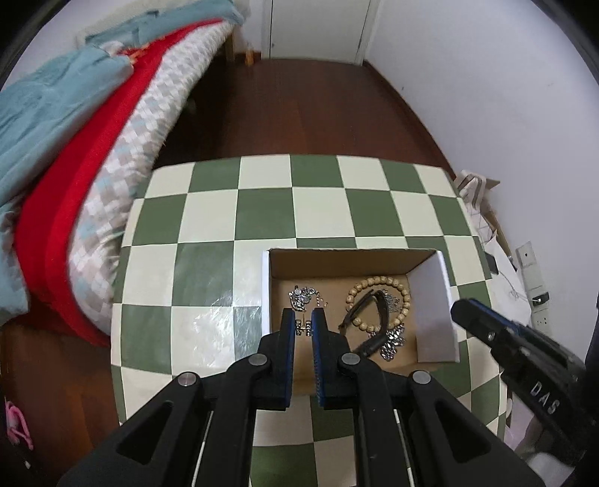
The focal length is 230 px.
Find the distance between the surface at (409, 81) and the camera. The camera is 42.1 inches from the surface at (409, 81).
Find the distance between the surface at (292, 98) and the camera. The camera is 44.8 inches from the surface at (292, 98).
Find the distance between the surface at (392, 142) and the camera. The camera is 42.1 inches from the surface at (392, 142).
Find the distance between the surface at (453, 369) and the camera. The camera is 8.8 inches from the surface at (453, 369).
Find the distance between the surface at (419, 181) and the camera. The camera is 13.5 inches from the surface at (419, 181).
Find the distance between the surface at (358, 106) and the camera. The camera is 46.4 inches from the surface at (358, 106).
